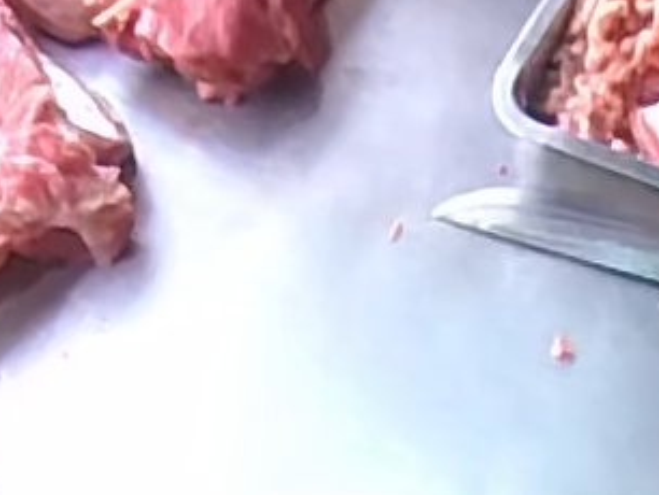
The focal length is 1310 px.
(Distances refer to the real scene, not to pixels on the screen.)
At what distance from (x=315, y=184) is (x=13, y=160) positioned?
167mm

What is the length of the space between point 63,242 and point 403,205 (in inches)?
7.32

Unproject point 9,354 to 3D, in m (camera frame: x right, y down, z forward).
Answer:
(-0.169, 0.057, 0.694)

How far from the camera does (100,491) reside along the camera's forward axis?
644mm

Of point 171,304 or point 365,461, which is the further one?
point 171,304

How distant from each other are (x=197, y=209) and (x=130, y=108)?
77 millimetres

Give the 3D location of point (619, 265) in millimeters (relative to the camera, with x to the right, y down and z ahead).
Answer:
(152, 10, 687)

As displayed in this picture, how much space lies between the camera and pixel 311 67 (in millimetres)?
784

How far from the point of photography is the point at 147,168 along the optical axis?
0.746 metres

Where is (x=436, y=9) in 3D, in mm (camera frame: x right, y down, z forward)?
(66, -147, 824)

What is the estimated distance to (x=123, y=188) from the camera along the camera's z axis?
2.294ft

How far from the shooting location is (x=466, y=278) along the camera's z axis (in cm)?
69.2

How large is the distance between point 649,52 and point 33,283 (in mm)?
357

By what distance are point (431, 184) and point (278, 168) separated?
0.290ft

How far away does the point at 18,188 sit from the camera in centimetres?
68.6

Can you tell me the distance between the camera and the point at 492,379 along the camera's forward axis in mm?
653

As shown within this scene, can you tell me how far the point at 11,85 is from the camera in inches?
27.91

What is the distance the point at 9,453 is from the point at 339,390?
169mm

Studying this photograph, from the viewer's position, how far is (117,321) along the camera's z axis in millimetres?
705
